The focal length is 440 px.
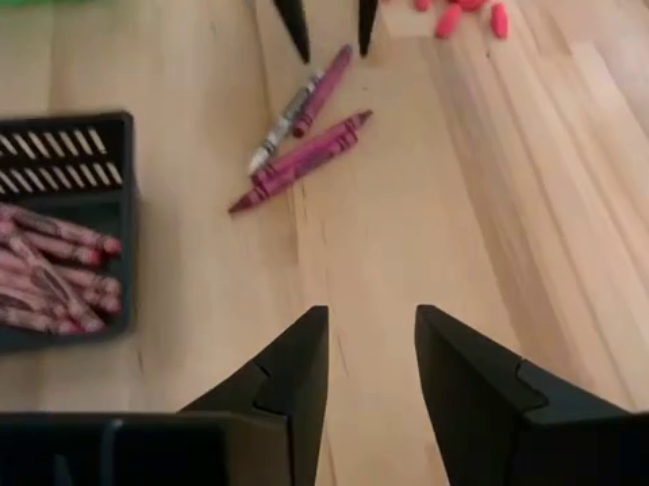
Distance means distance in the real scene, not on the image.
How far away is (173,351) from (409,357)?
0.121 metres

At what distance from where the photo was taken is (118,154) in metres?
0.232

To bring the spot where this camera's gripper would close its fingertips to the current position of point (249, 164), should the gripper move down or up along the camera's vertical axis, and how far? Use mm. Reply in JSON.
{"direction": "up", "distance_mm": 67}

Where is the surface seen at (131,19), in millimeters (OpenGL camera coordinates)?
(-135, 157, -310)

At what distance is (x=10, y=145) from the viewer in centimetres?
21.8

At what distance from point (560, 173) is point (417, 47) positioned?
0.134 meters

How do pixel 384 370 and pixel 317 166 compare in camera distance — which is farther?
pixel 317 166

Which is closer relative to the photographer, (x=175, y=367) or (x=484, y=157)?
(x=175, y=367)

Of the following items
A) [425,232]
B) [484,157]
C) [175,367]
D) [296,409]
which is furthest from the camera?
[484,157]

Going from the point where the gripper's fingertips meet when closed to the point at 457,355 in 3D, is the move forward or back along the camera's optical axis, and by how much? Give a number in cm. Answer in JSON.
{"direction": "back", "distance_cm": 3.0}

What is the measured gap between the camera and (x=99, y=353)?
219 millimetres

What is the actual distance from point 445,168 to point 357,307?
0.109 meters

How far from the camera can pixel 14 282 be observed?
0.223 m

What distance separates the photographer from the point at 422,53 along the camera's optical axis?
31.5 centimetres

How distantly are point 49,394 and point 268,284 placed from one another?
117mm

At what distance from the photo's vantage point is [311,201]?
0.261 m

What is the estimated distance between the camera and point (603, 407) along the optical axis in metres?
0.060

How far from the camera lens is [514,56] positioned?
0.319m

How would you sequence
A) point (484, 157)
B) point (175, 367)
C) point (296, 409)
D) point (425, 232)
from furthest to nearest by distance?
point (484, 157) > point (425, 232) > point (175, 367) > point (296, 409)

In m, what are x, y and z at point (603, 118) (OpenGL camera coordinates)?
(0.197, 0.088, -0.302)

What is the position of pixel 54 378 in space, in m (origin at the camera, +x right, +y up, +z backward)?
(-0.131, -0.066, -0.214)

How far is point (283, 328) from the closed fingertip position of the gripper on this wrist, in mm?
129

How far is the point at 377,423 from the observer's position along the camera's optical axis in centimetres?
21.4

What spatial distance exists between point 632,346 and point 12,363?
0.325 meters

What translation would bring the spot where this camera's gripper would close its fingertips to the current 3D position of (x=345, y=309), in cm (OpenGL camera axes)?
(-0.2, -1.7, -12.7)

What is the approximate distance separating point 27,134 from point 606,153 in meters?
0.344
